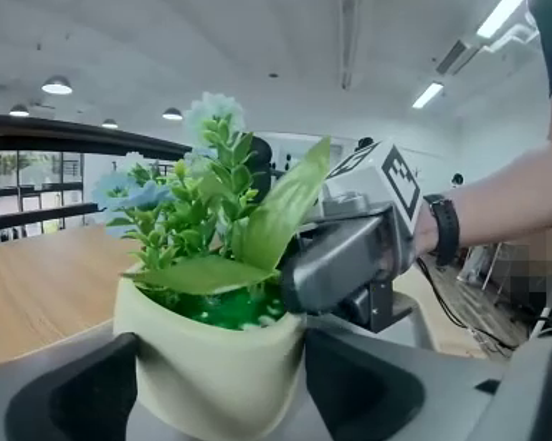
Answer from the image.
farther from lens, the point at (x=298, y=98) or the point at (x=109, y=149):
The point at (x=298, y=98)
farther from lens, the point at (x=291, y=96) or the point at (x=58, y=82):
The point at (x=291, y=96)
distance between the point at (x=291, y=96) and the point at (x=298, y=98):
19 cm
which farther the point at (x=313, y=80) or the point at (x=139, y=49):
The point at (x=313, y=80)
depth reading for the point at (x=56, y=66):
261 cm
